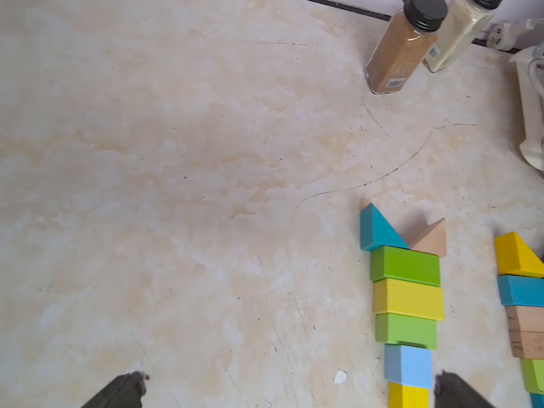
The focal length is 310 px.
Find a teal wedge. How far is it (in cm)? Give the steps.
Position in the image: (376, 231)
Opposite edges: (361, 249), (390, 225)
Span in pixels = √((390 - 361)² + (249 - 225)²) = 38 px
Actual span ≈ 3.7 cm
Distance = focal length × actual span / span in pixels = 310 × 3.7 / 38 = 30.2 cm
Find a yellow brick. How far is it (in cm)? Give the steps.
Position in the image: (408, 298)
Opposite edges: (373, 295), (443, 302)
Span in pixels = √((443 - 373)² + (302 - 295)²) = 70 px
Actual span ≈ 6.7 cm
Distance = focal length × actual span / span in pixels = 310 × 6.7 / 70 = 29.7 cm
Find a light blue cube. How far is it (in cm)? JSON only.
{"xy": [408, 364], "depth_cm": 27.5}
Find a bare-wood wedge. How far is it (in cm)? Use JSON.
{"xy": [432, 238], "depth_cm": 32.1}
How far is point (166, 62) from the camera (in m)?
0.354
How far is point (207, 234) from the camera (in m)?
0.304
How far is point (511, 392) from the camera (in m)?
0.317
